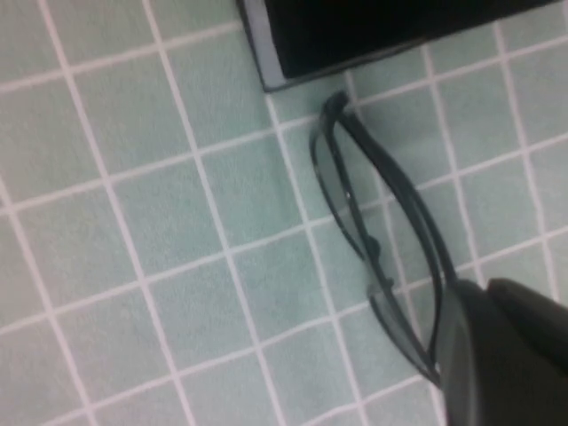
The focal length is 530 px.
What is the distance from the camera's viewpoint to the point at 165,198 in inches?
9.35

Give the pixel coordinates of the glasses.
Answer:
(374,240)

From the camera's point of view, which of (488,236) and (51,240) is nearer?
(51,240)

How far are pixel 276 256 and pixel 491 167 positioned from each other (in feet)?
0.394

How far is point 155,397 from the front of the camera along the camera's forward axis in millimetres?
247

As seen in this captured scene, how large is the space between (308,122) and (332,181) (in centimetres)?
3.0

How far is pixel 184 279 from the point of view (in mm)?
243

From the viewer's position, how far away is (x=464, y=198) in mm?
272

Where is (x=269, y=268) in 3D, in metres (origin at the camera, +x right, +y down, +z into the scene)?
(-0.003, 0.024, 0.252)

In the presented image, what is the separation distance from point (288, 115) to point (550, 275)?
0.167m

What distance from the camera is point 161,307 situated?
242 millimetres

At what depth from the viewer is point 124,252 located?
0.236 m

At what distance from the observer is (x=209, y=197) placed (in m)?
0.242

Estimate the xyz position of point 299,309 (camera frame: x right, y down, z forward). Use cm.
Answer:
(1.1, 4.4, 25.8)

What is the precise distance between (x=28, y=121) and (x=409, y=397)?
0.223m

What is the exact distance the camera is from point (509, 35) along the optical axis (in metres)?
0.269
